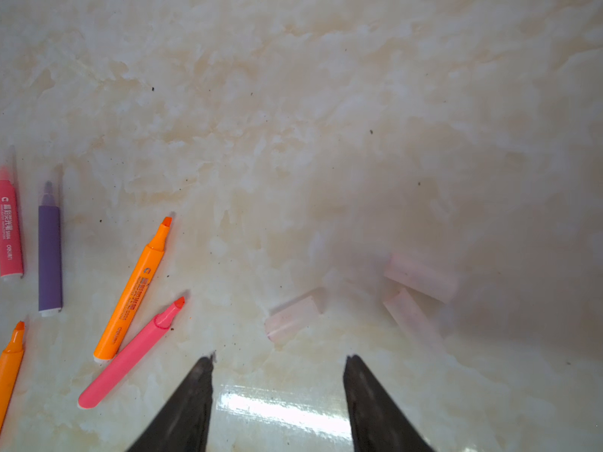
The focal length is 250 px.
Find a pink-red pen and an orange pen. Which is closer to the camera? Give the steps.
Pink-red pen: at (9, 234), depth ~ 26.0 cm
Orange pen: at (130, 289), depth ~ 20.0 cm
Comparison: 20.0 < 26.0
Closer: orange pen
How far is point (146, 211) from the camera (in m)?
0.222
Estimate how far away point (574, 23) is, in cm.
14.5
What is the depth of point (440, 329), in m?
0.147
